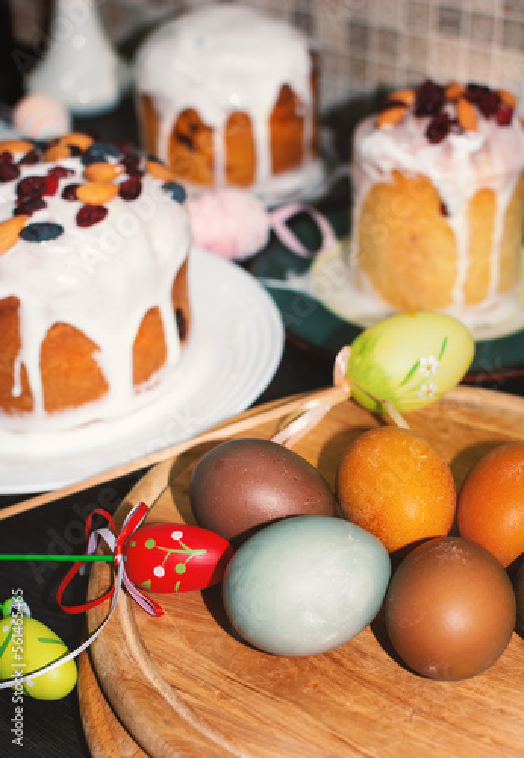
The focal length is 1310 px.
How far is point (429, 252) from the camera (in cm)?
64.8
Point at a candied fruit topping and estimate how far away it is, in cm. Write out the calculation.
Pixel: (441, 105)
Edges: (379, 109), (515, 105)
Size in pixels = √((515 − 379)² + (109 − 105)²) = 136 px
Actual size ≈ 6.7 cm
Depth = focal length × actual size ÷ size in pixels = 1310 × 6.7 ÷ 136 = 64.5 cm
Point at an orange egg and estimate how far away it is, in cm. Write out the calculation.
Pixel: (396, 487)
Edges: (352, 443), (446, 534)
Size in pixels = √((446 − 352)² + (534 − 443)²) = 131 px
Actual size ≈ 4.9 cm
Depth = focal length × actual size ÷ size in pixels = 1310 × 4.9 ÷ 131 = 49.0 cm
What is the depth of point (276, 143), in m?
0.79
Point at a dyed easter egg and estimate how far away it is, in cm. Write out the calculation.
Pixel: (305, 584)
Edges: (226, 611), (388, 557)
Size in pixels = √((388 − 226)² + (611 − 557)²) = 171 px
Actual size ≈ 5.9 cm
Depth = focal length × actual size ÷ size in pixels = 1310 × 5.9 ÷ 171 = 45.2 cm
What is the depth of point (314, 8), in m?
0.86
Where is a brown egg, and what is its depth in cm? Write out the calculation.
Pixel: (255, 487)
Edges: (190, 490), (327, 485)
Size in pixels = √((327 − 190)² + (490 − 485)²) = 137 px
Actual size ≈ 5.2 cm
Depth = focal length × actual size ÷ size in pixels = 1310 × 5.2 ÷ 137 = 49.7 cm
